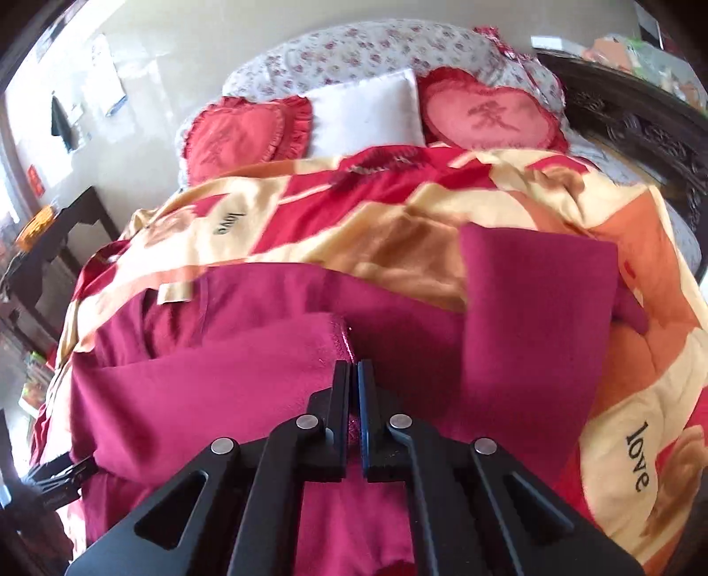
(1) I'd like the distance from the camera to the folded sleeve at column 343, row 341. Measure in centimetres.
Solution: 13.9 centimetres
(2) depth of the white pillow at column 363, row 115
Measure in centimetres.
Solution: 53.2 centimetres
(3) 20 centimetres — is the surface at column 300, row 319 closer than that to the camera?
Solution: yes
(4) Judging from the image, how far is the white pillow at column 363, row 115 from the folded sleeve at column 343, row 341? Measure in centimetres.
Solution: 59.4 centimetres
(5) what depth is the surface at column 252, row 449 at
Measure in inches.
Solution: 2.7 inches
